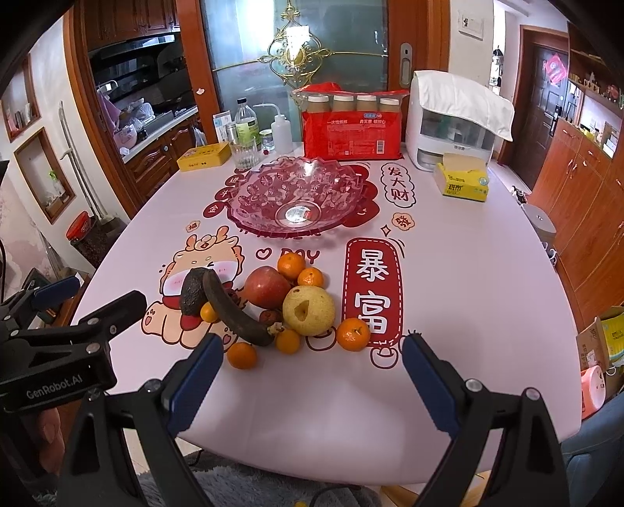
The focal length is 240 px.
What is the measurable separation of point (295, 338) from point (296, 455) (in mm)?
158

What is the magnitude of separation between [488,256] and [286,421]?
0.47 m

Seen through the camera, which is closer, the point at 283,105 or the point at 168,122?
the point at 283,105

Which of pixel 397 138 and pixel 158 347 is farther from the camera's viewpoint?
pixel 397 138

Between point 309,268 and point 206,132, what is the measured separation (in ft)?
2.56

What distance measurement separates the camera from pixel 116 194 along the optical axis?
1027 mm

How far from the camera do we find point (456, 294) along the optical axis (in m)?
0.35

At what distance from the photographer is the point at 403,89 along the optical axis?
0.51 m

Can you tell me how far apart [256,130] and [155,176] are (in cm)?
115.8

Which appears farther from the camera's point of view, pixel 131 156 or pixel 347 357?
pixel 131 156

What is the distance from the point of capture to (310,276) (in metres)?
0.35

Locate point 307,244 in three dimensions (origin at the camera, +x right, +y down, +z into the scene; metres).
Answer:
(-0.009, -0.044, 0.438)

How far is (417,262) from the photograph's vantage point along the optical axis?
15.61 inches

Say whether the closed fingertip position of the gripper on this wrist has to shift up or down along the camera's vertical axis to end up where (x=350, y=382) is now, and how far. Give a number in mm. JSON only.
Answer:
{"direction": "down", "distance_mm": 111}

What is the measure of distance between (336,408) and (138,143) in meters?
1.79

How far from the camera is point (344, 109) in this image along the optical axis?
20.85 inches

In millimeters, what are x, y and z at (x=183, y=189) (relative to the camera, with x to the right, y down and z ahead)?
(-396, -243, 626)

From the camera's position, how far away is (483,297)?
33.9 centimetres

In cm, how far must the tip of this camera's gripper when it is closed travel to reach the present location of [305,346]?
20.3

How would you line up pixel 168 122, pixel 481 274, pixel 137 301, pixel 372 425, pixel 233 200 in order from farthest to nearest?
pixel 168 122, pixel 233 200, pixel 481 274, pixel 372 425, pixel 137 301

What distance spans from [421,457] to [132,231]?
0.80 m

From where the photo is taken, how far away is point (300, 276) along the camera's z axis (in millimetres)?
361

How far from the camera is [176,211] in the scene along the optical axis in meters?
0.55

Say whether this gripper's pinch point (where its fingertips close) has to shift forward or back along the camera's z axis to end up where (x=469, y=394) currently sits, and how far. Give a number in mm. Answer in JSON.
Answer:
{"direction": "back", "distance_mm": 65}

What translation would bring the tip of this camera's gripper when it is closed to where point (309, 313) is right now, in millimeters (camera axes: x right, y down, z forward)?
(-5, 20, 165)

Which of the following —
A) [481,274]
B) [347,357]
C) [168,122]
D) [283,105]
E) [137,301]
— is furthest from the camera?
[168,122]

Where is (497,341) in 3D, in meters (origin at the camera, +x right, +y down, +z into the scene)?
(0.299, 0.117, 0.287)
